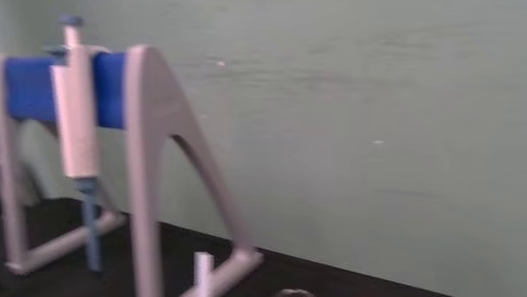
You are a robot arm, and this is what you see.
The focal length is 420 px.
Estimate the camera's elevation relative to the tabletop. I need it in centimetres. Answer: 29.5
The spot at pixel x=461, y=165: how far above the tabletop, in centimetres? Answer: 3.4
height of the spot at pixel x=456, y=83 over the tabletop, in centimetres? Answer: 15.7
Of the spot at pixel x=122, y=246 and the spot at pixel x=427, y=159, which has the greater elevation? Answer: spot at pixel x=427, y=159
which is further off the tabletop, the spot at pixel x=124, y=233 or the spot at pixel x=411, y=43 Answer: spot at pixel x=411, y=43
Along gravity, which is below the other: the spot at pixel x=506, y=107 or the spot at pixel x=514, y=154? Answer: spot at pixel x=514, y=154
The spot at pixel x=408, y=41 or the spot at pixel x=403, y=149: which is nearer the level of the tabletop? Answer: spot at pixel x=403, y=149
